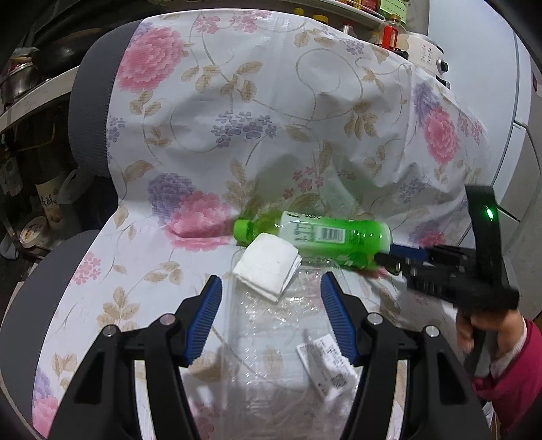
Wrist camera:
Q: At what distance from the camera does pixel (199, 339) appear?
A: 2.9 in.
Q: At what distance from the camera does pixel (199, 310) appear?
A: 3.3 in.
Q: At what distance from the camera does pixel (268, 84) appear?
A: 8.0 in.
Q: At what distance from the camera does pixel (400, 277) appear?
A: 11.0 in.
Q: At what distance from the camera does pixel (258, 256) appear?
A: 8.8 in.
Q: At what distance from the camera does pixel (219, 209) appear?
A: 11.1 in.
